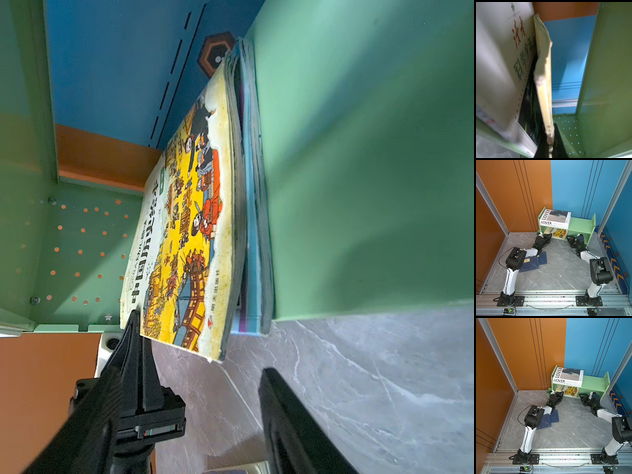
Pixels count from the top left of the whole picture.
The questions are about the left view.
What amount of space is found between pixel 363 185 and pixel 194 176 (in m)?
0.133

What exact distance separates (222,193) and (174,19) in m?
0.205

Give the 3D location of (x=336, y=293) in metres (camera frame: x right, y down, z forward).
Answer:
(0.039, 0.021, 0.117)

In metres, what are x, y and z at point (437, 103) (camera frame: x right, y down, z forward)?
(0.060, -0.039, 0.094)

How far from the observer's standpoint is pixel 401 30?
0.104 meters

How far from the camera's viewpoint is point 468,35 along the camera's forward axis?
0.089 meters

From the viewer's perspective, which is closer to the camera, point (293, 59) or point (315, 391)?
point (293, 59)

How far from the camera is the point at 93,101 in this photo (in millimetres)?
292

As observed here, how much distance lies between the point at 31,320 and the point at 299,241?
1.034ft

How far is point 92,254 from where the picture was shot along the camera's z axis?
34.9 cm

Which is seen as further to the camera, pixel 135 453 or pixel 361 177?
pixel 135 453

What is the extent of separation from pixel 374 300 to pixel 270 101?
4.70 inches

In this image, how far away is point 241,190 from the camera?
163mm

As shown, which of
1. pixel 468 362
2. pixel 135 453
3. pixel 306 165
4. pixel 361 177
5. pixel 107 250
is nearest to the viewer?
pixel 361 177

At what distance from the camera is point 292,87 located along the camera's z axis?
151 millimetres

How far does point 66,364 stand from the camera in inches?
26.70

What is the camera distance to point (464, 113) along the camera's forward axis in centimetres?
8.8
